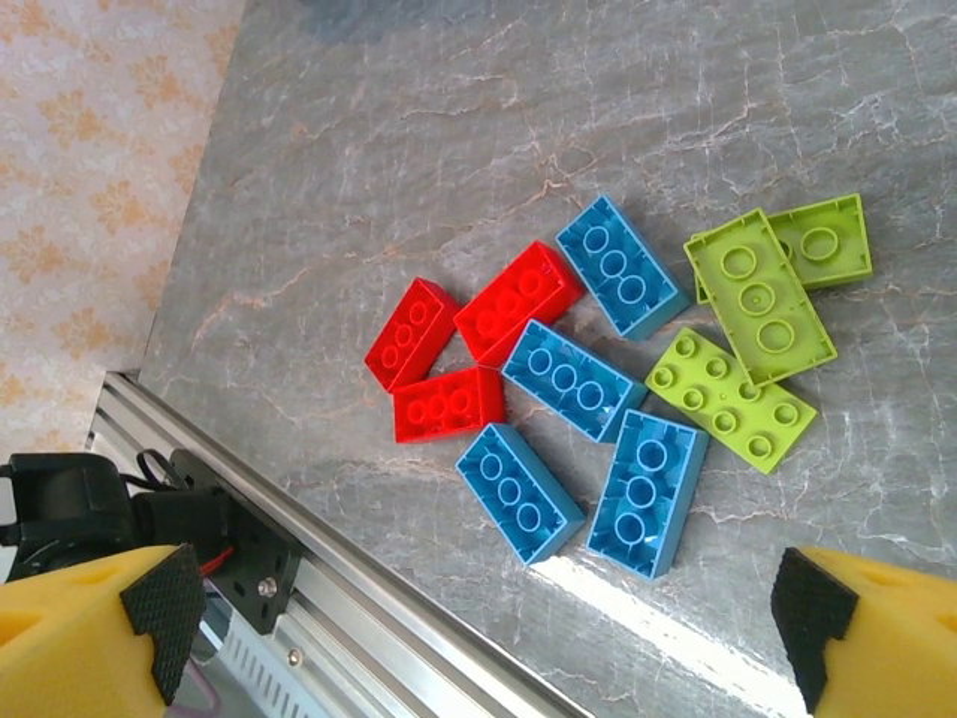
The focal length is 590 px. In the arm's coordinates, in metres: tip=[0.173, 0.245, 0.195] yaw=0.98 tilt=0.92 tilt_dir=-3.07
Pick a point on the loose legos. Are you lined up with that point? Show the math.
Loose legos: at (576, 377)
Going straight down, the gripper lands at: (771, 521)
Error right in the image ≈ -0.073 m
Error up in the image ≈ 0.063 m
Image right, in the arm's axes = (cos(yaw), sin(yaw)) = (cos(0.98), sin(0.98)) = (0.557, 0.830)
Image up, in the arm's axes = (-sin(yaw), cos(yaw)) = (-0.830, 0.557)
Move = error right · image right + error up · image up = -0.073 · (0.557, 0.830) + 0.063 · (-0.830, 0.557) = (-0.093, -0.025) m
New position = tip + move = (0.173, 0.245) + (-0.093, -0.025) = (0.080, 0.220) m
Distance to move = √((-0.093)² + (-0.025)²) = 0.096 m
Lined up (within 0.02 m)? 0.096 ≥ 0.02, so no
